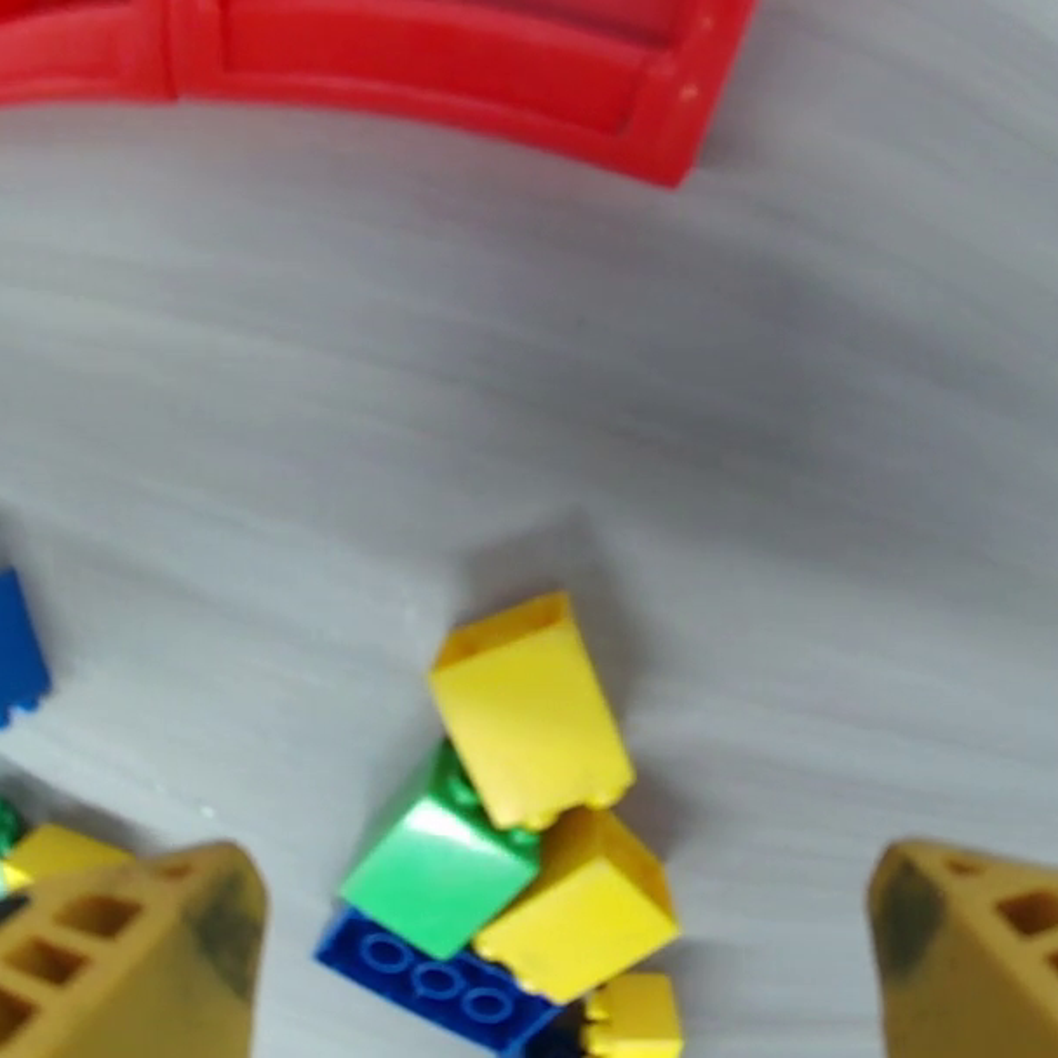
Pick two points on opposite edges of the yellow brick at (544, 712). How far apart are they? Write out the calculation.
Real size ≈ 3.2 cm
Endpoints: (456, 746), (601, 691)
Size in the image = sqrt((601 - 456)^2 + (746 - 691)^2) = 155 px
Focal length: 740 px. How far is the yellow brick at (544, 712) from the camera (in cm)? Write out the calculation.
Depth = focal length * real size / size in the image = 740 * 3.2 / 155 = 15.3 cm
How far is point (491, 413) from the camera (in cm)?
16.7
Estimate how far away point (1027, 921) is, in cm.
7.0
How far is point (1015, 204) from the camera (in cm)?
16.5
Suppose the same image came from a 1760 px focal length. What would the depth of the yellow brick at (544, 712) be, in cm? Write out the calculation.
Depth = focal length * real size / size in the image = 1760 * 3.2 / 155 = 36.3 cm
